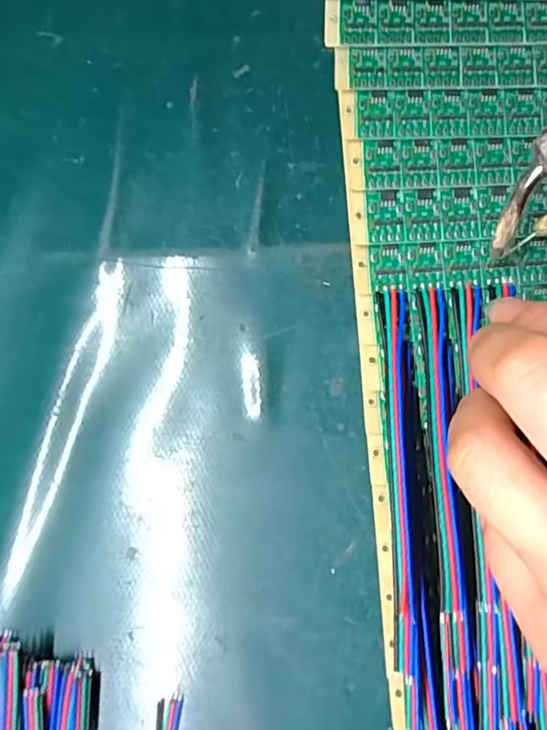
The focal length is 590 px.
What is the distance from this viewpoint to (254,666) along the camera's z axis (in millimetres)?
200

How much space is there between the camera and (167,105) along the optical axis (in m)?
0.247

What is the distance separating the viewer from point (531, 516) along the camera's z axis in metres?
0.114

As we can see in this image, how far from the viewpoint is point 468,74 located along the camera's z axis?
181mm

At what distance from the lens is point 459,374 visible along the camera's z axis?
180mm

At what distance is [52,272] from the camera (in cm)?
24.1

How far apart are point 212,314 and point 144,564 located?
91mm

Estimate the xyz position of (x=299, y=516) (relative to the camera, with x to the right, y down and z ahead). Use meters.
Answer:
(0.011, 0.053, 0.206)

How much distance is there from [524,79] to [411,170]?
47 mm

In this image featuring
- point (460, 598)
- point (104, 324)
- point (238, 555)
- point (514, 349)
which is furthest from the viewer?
point (104, 324)

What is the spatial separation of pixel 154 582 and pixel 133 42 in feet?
0.700

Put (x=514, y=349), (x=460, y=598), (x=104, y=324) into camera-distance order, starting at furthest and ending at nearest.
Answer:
(x=104, y=324) > (x=460, y=598) > (x=514, y=349)

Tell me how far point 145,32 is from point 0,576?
217 millimetres

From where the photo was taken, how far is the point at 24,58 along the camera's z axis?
0.862 ft

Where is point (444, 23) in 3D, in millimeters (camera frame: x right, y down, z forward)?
(56, -111, 183)

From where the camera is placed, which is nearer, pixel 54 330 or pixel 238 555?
pixel 238 555

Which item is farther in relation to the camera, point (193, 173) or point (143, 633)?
point (193, 173)

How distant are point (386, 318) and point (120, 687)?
0.151 metres

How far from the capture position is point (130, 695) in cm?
20.7

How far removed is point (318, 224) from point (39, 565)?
0.512 ft

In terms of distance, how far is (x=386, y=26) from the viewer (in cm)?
18.6

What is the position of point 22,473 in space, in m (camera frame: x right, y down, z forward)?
(-0.086, 0.039, 0.228)
